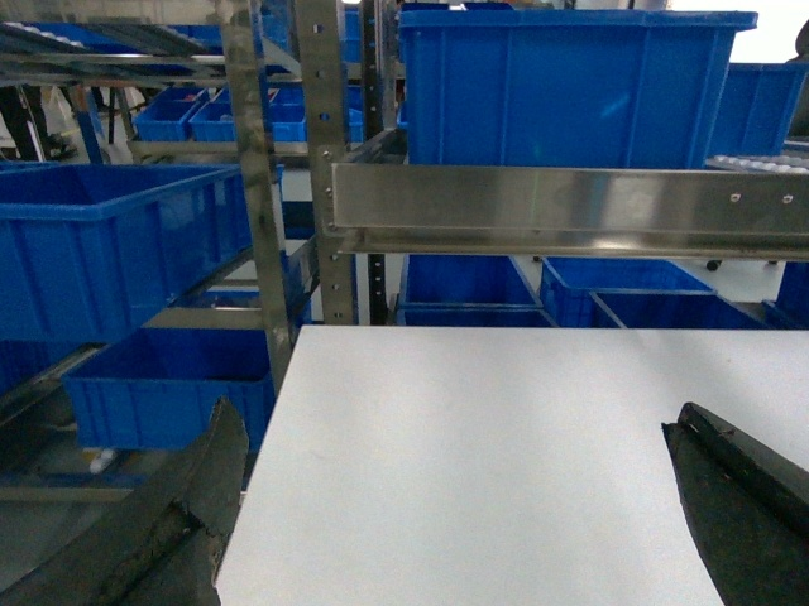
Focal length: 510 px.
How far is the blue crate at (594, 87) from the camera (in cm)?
52.6
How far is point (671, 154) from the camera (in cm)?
54.6
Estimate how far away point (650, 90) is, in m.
0.519
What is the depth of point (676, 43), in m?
0.498
